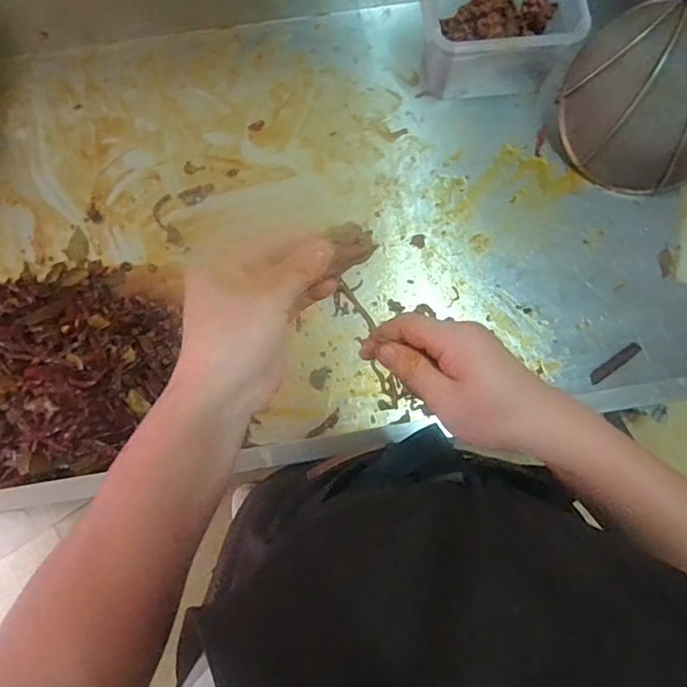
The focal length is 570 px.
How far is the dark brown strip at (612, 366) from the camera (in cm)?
85.1
